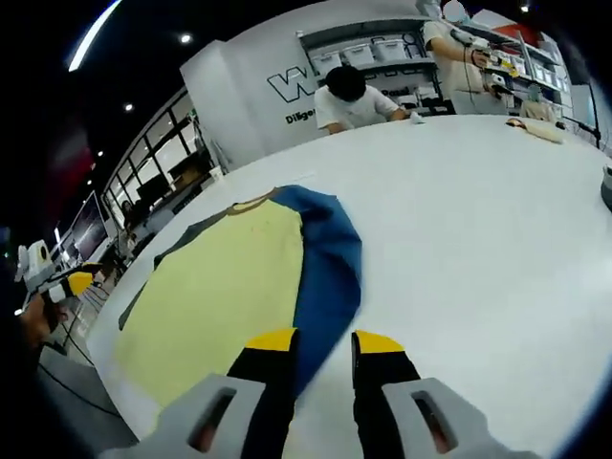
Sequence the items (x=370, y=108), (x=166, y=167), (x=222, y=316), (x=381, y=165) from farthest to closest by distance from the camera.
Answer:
(x=166, y=167) > (x=370, y=108) > (x=381, y=165) > (x=222, y=316)

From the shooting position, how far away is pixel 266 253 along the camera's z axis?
26.2 cm

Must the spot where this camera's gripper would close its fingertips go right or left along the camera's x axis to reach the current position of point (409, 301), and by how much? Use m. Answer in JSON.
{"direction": "right", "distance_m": 0.063}

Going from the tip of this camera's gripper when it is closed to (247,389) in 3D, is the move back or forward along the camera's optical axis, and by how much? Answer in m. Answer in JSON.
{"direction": "back", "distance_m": 0.076}

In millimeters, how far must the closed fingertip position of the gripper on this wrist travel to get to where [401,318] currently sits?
53

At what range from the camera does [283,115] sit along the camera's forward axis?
2270 millimetres

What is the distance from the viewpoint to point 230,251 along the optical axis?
11.97 inches

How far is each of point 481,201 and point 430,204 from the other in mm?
76

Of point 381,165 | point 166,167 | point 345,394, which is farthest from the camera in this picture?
point 166,167

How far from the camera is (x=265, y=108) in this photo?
2.202 meters

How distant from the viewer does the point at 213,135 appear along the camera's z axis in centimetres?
220.3

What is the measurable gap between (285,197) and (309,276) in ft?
0.755

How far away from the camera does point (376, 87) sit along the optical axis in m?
1.939

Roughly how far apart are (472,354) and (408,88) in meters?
2.882

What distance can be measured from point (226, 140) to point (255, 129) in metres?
0.426

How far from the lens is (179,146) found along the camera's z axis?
2.970 m

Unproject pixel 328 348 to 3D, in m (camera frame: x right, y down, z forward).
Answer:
(0.008, 0.081, 0.138)

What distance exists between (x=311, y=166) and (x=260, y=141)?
2244 mm

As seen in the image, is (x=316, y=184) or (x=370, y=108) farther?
(x=370, y=108)

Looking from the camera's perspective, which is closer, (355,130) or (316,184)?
(316,184)

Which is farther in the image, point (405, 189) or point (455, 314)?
point (405, 189)

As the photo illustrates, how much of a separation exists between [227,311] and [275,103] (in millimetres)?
2754

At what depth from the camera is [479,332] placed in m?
0.099

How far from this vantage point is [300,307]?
0.175 metres

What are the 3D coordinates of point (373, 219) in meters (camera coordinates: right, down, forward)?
(0.071, -0.027, 0.251)

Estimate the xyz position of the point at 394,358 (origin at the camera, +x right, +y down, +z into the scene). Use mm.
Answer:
(34, 52, 74)

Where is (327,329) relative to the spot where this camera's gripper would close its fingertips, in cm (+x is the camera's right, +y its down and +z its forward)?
(-0.3, 1.5, 2.3)
